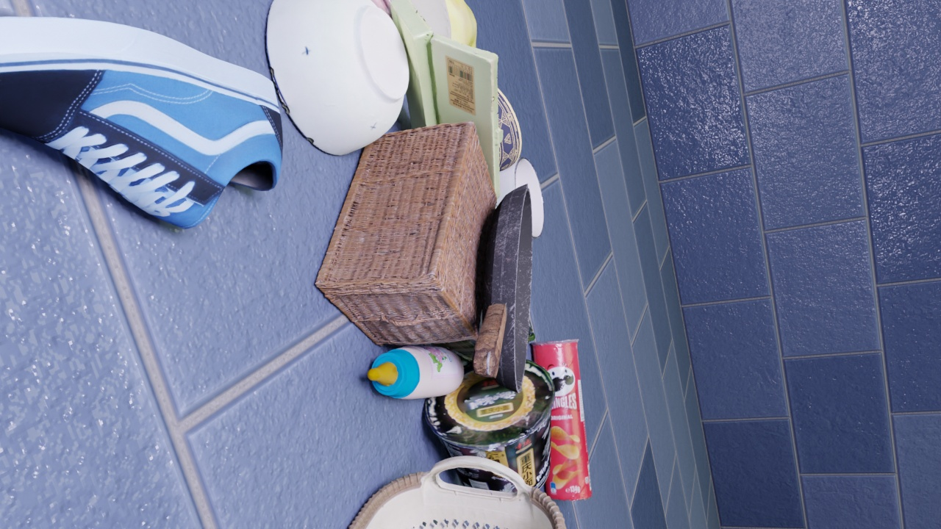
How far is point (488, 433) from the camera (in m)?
0.674
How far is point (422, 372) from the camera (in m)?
0.625
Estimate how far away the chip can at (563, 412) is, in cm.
101.5
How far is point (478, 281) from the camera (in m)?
0.780
